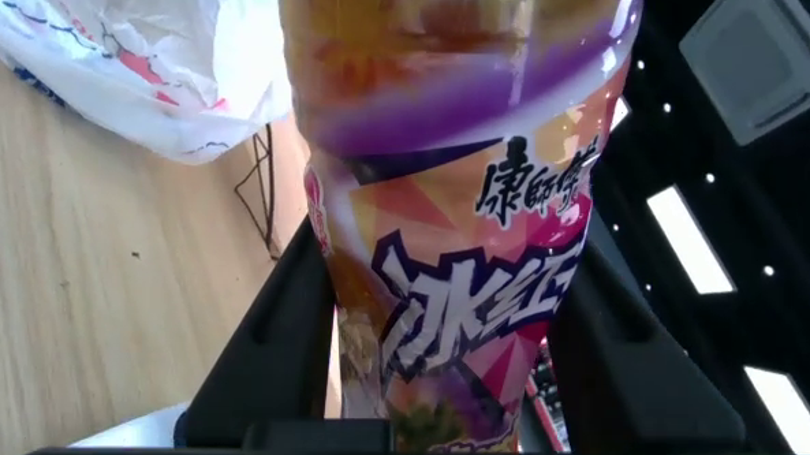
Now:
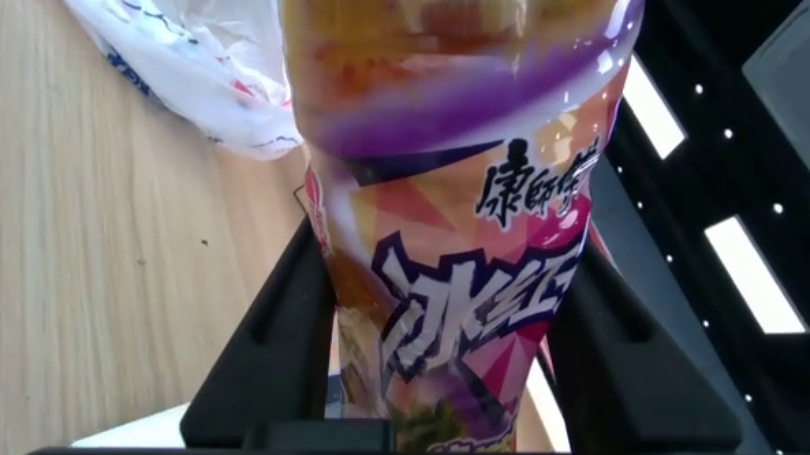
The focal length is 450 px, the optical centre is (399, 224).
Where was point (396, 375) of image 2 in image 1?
on the gripper
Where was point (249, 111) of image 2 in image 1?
[174, 119]
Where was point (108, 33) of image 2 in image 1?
[11, 48]
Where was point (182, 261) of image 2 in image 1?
[110, 277]
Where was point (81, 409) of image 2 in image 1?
[2, 440]
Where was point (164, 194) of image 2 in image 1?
[88, 210]
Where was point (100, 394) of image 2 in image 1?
[23, 422]
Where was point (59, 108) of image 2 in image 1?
out of view
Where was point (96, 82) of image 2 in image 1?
[2, 100]
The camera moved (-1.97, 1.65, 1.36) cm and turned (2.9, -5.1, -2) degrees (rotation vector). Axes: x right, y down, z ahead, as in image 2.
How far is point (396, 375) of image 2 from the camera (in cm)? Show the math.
Same point in image 1: it moves with the camera, so can't triangulate
Estimated depth ≈ 9.5 cm
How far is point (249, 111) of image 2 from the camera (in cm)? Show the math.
Same point in image 1: (174, 119)
Lens distortion: small
With the camera's turn undone = (174, 119) rotated by (-2.9, 5.1, 2) degrees = (227, 140)
Parallax in y = 140 - 111 = 29 px
Pixels from centre = 140 - 224 = -84 px
Depth = (focal length · move down - pixels from centre · move ahead) / parallax = (450 · 1.65 - (-84) · 1.36) / 29 = (742.5 - (-114.24)) / 29 = 856.74 / 29 = 29.5 cm
